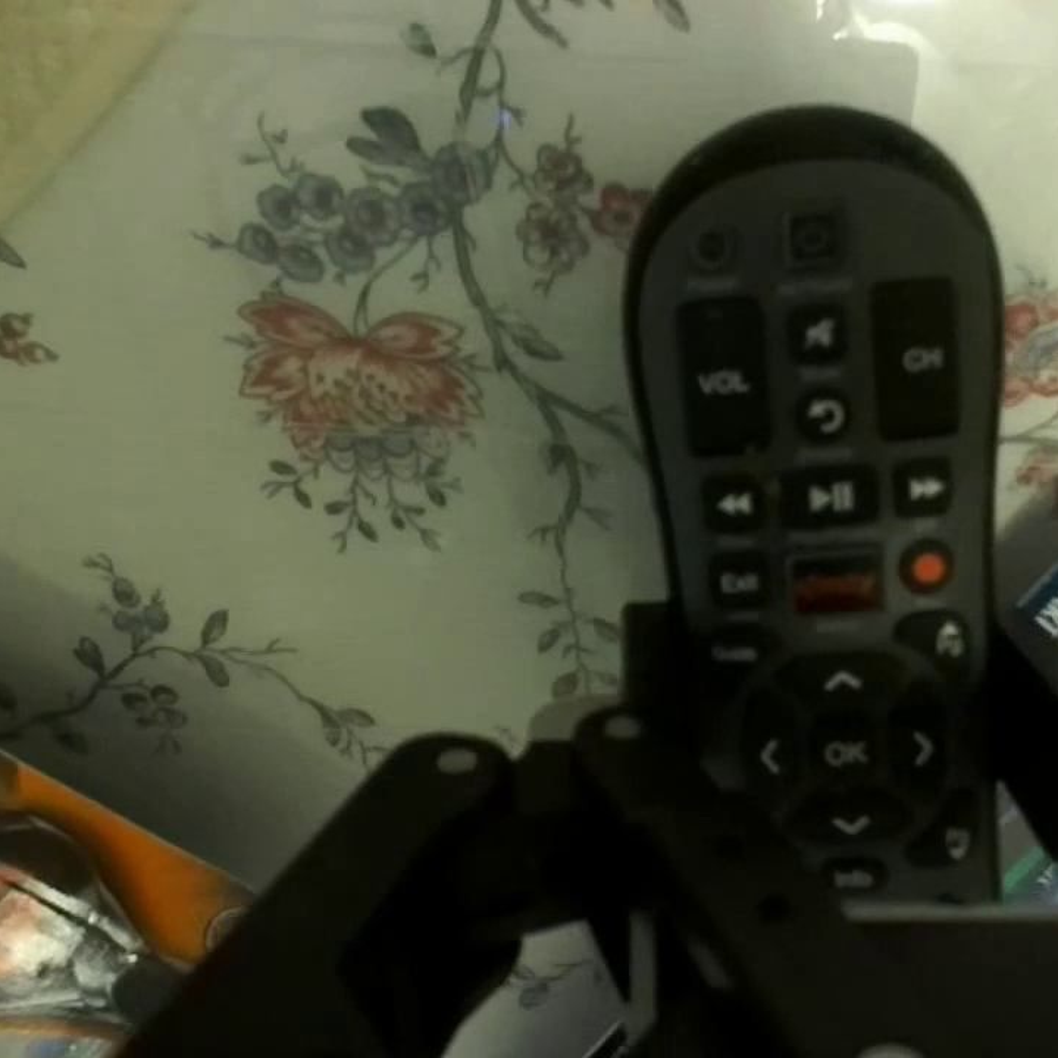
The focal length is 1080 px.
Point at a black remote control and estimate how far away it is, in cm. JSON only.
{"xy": [814, 274], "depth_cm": 13.2}
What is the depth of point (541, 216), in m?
0.167
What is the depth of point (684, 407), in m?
0.140
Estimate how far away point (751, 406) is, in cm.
13.9
